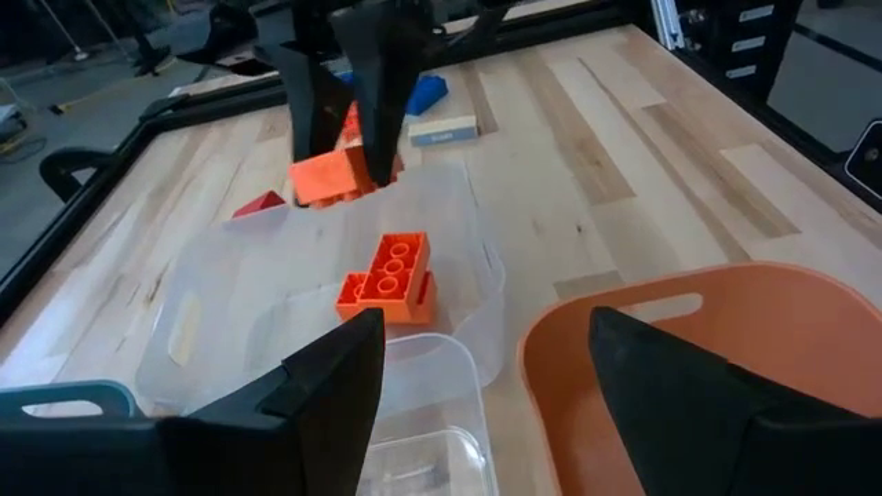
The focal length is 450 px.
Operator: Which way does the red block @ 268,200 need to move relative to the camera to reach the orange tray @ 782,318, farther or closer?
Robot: Closer.
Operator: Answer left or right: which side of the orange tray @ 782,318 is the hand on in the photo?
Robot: Left.
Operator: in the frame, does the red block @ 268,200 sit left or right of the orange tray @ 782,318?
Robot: Left.
